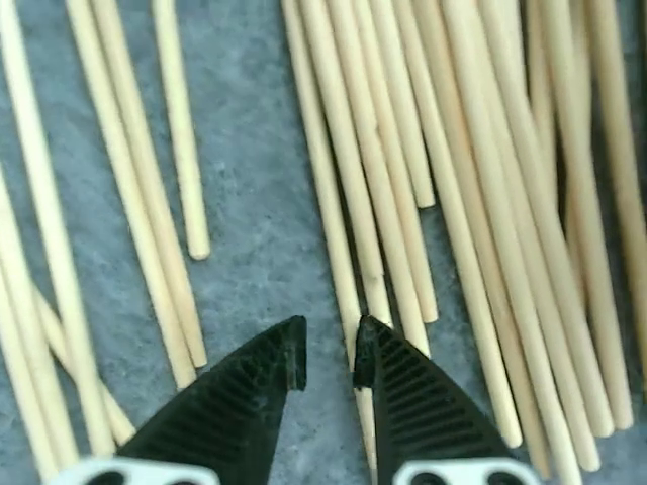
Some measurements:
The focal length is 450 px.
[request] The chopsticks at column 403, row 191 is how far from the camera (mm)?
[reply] 122 mm
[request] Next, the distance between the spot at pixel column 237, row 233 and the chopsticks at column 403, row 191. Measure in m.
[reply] 0.049 m
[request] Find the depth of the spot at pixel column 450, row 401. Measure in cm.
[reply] 9.3 cm
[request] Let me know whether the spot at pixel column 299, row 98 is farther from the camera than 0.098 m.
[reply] yes
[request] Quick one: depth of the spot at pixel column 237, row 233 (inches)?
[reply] 5.1 in
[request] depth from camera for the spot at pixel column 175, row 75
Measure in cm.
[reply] 12.2 cm
